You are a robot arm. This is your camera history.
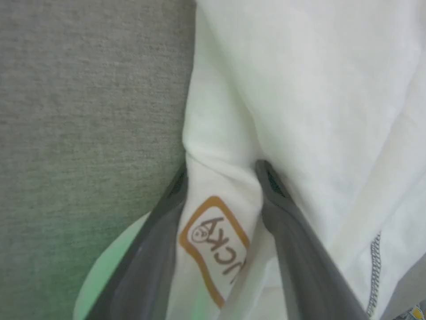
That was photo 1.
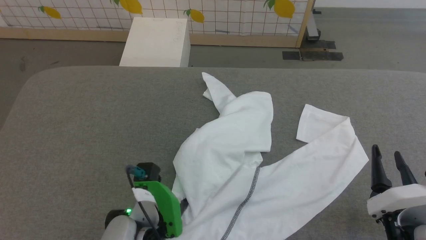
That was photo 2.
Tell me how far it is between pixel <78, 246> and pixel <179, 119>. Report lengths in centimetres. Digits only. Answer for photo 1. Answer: 6.5
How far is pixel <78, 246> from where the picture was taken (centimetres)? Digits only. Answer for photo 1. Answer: 8.7
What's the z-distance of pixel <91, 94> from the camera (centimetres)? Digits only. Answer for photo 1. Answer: 8.4
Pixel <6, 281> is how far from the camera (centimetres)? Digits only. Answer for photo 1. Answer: 8.1
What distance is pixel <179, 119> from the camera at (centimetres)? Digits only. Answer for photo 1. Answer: 9.6
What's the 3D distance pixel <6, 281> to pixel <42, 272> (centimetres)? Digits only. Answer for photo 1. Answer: 1.3
